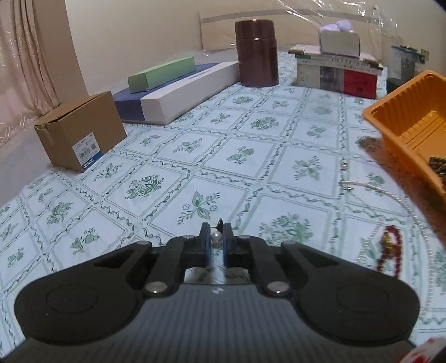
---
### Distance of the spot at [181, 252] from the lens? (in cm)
8.7 cm.

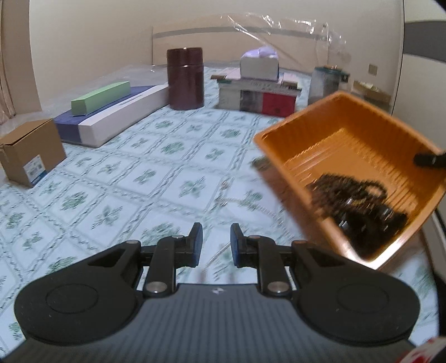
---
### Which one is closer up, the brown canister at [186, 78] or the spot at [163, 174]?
The spot at [163, 174].

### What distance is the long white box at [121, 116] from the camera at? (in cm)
47.0 cm.

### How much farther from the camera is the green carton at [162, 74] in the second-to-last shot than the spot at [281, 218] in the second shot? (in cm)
20.1 cm.

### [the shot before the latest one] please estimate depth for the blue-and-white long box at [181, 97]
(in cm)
40.6 cm.

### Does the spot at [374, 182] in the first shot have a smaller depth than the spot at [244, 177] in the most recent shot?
Yep.

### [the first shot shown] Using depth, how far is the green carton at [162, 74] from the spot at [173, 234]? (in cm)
41.5 cm.

